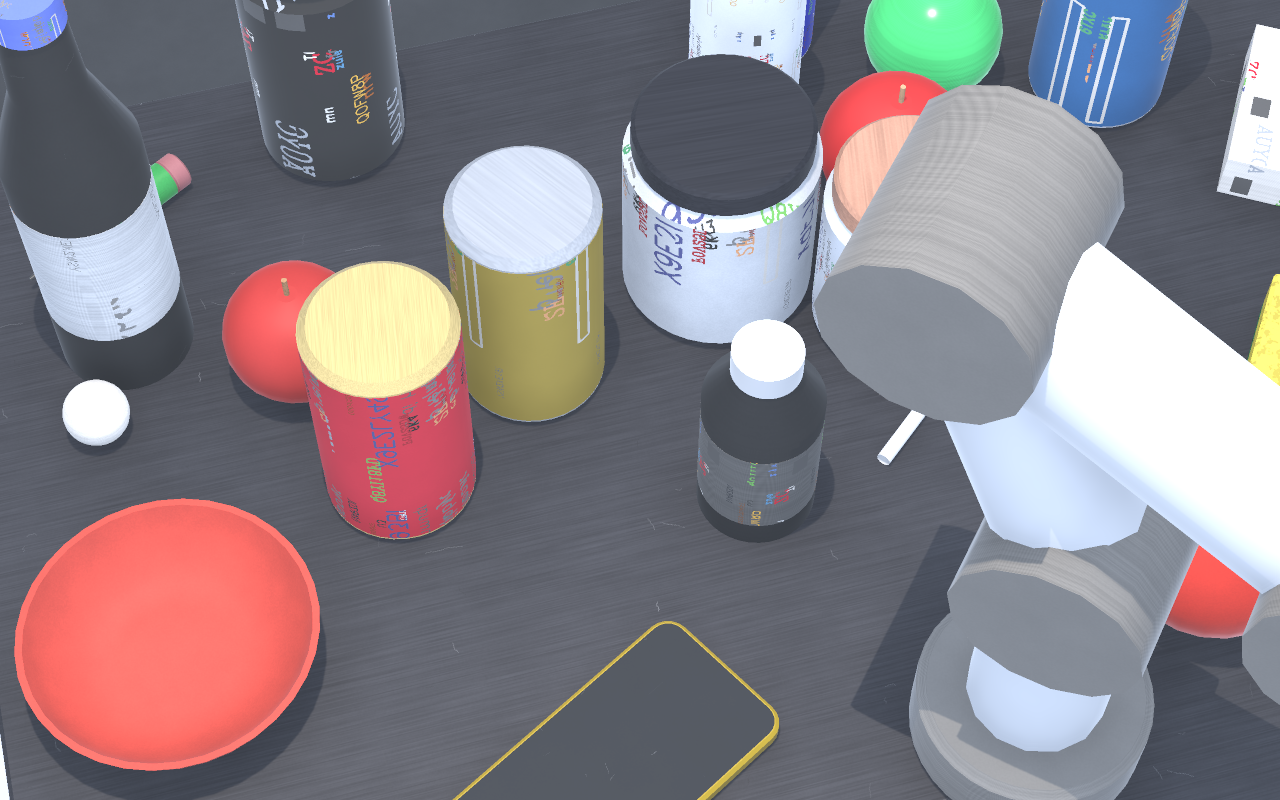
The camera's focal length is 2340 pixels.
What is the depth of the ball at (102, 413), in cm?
101.3
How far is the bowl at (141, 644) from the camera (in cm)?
93.6
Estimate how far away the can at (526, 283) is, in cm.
98.5
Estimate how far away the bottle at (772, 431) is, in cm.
97.0
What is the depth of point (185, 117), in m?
1.145
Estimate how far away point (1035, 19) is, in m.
1.182
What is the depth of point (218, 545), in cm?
99.8
